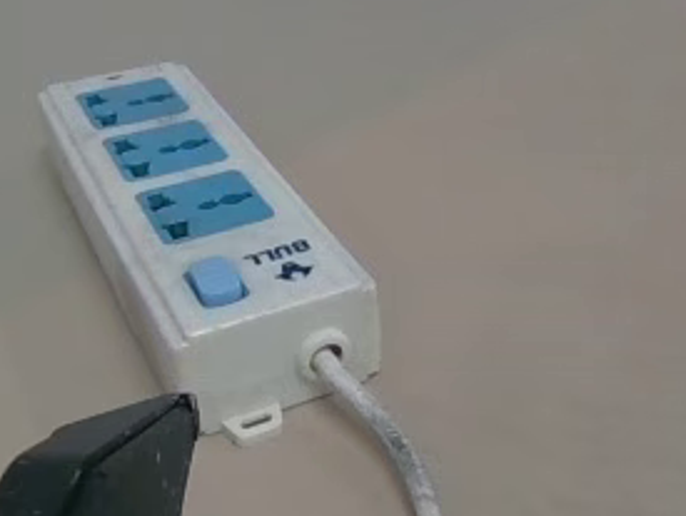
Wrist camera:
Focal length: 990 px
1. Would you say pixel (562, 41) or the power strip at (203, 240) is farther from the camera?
pixel (562, 41)
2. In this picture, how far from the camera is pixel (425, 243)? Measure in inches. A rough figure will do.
roughly 13 in
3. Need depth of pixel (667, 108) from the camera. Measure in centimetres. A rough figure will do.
roughly 40 cm
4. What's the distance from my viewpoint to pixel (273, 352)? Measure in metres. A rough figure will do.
roughly 0.26 m
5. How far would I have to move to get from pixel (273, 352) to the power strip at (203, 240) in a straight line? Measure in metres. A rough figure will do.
roughly 0.04 m
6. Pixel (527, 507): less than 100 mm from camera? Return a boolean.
false
